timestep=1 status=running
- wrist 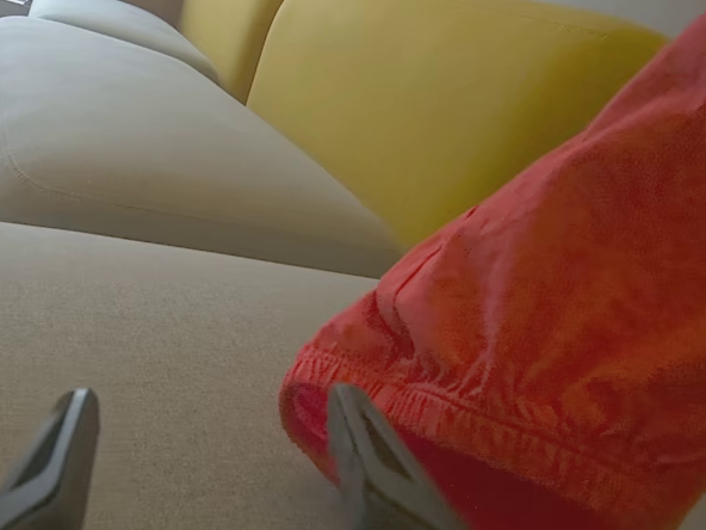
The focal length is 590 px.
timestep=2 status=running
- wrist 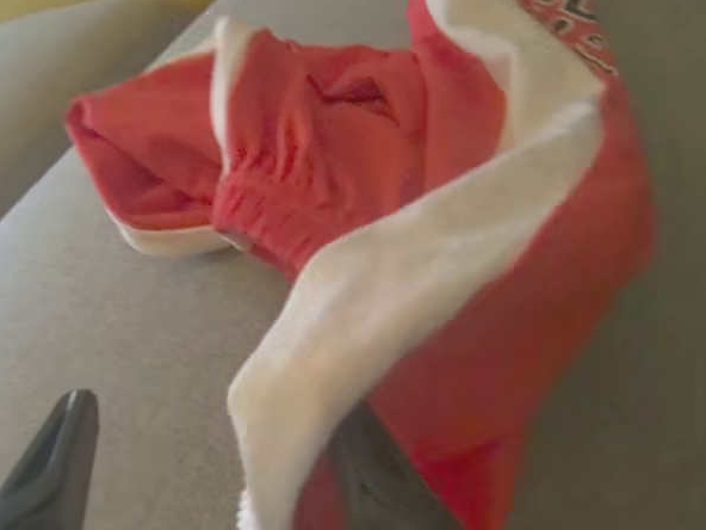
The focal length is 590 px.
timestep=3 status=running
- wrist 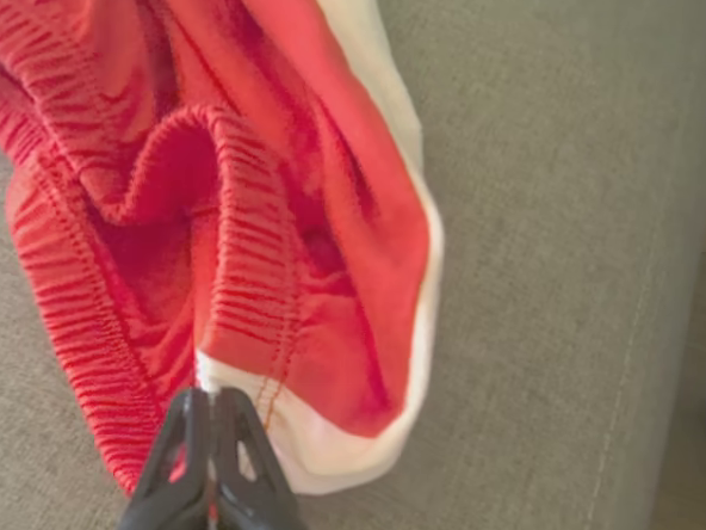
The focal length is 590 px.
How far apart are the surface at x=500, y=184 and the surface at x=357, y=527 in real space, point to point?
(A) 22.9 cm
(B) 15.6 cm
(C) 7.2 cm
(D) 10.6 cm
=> (D)
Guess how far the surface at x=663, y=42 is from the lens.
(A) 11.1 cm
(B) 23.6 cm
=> (B)
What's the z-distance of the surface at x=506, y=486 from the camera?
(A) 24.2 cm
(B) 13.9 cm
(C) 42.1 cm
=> (B)
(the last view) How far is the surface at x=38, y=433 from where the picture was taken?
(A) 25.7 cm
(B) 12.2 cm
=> (B)
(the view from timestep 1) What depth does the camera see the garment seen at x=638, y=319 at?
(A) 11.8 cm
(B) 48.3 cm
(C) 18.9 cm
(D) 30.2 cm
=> (C)
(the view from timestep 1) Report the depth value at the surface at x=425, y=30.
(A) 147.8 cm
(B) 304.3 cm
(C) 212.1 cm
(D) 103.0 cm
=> (D)
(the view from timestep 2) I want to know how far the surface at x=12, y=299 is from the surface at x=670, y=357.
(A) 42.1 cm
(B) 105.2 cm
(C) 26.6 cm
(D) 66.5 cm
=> (C)
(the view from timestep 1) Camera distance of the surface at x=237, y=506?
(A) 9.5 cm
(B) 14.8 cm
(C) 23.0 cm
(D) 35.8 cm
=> (C)
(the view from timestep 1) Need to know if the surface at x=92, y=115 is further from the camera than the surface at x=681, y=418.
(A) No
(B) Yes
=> (B)
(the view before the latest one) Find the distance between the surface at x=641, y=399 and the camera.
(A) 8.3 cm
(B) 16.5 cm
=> (B)
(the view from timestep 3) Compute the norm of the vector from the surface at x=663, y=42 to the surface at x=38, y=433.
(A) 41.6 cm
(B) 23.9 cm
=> (B)
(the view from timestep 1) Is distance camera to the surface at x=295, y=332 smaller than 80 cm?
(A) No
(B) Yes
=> (B)
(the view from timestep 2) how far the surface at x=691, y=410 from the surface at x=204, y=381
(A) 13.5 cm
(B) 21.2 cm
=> (A)
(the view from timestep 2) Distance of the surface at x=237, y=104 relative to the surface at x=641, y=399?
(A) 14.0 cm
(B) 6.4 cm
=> (A)
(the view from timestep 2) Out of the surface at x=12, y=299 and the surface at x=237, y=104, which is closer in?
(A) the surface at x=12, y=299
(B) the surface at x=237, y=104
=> (B)
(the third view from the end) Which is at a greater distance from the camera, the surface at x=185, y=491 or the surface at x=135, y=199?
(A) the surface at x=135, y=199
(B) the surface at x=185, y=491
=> (A)
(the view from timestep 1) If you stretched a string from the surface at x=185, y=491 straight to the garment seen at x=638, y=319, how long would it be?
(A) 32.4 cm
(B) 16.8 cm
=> (B)
